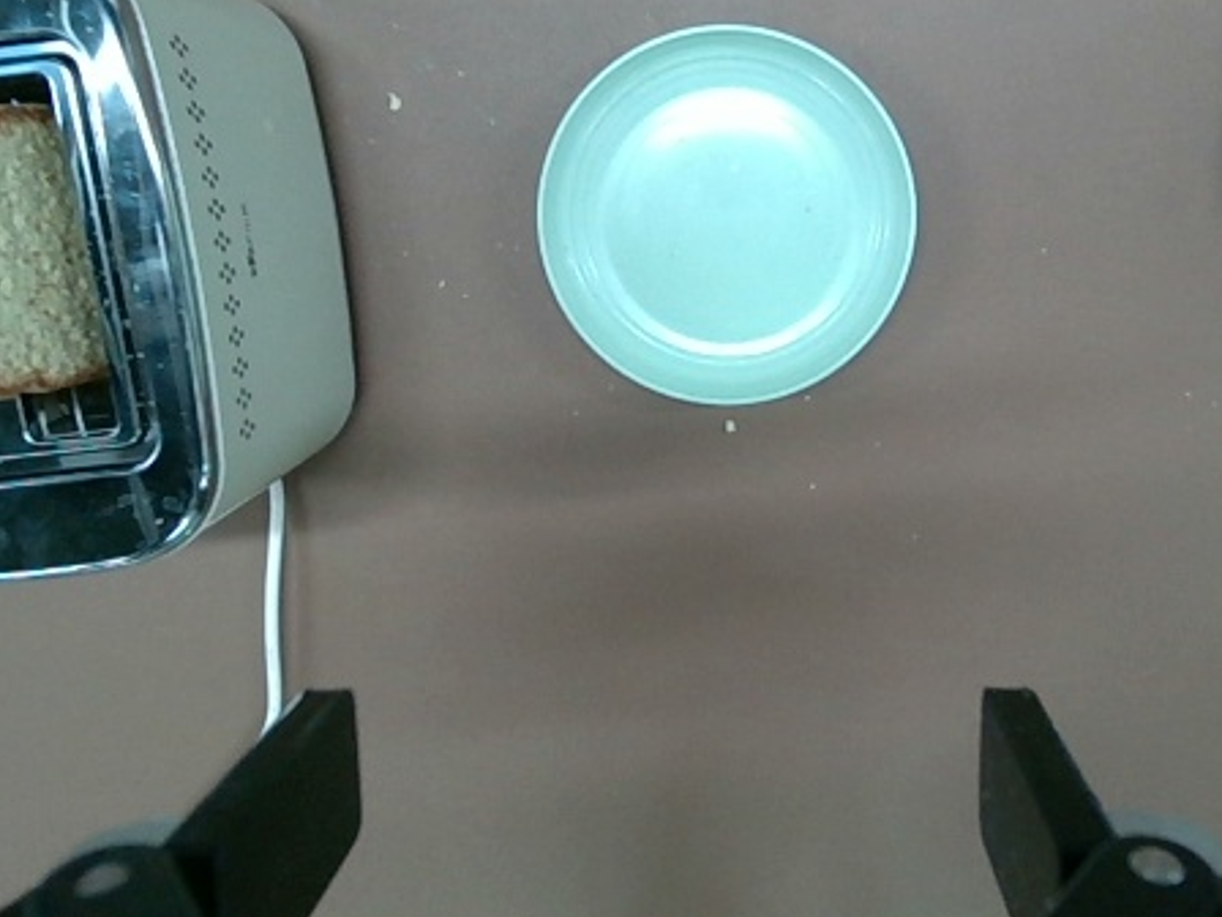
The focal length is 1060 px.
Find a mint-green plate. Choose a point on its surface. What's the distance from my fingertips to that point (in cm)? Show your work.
Where the fingertips would meet: at (673, 711), depth ≈ 16.4 cm
Mint-green plate: at (726, 206), depth ≈ 57.2 cm
Forward = object depth - fingertip depth = 57.2 - 16.4 = 40.8 cm
Right of the fingertips ≈ 0.3 cm
Down from the fingertips ≈ -11.9 cm
Distance = √(forward² + right² + down²) = √(40.8² + 0.3² + (-11.9)²) = 42.5 cm
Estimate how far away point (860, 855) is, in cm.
63.6
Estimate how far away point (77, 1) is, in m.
0.385
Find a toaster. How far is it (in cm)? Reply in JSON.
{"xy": [175, 88], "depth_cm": 41.2}
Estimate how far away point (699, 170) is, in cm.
56.8
